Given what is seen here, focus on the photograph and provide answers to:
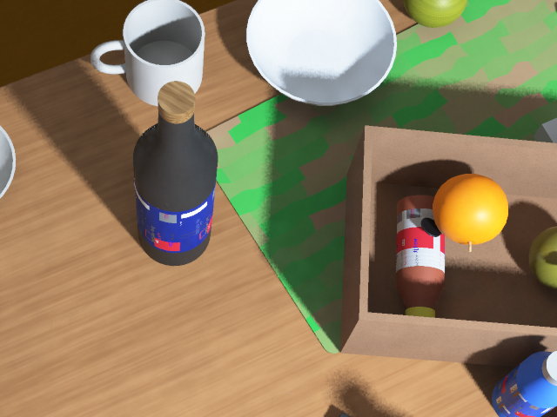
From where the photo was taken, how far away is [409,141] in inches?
43.33

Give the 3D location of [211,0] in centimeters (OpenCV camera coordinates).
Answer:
(-12.8, -40.0, 212.2)

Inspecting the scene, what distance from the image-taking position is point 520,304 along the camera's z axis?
1.160 metres

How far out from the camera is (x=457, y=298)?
3.792 feet

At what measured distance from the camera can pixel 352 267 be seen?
1.087 metres

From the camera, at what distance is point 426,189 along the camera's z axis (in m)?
1.200

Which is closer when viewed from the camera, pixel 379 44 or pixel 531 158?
pixel 531 158

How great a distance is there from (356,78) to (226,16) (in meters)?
0.167

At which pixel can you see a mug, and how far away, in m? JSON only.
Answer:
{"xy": [158, 44], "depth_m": 1.240}

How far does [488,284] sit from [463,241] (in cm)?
8.6

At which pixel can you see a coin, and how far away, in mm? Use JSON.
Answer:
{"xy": [430, 227], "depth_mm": 1122}

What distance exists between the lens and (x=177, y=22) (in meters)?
1.202

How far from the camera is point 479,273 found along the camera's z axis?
116.9 cm

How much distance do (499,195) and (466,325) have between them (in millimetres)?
145

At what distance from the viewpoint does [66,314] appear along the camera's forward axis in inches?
43.97

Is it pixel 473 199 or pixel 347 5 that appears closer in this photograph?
pixel 473 199

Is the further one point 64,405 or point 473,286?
point 473,286

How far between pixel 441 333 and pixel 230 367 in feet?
0.718

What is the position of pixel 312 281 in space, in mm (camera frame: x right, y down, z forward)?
(35, 76, 1152)
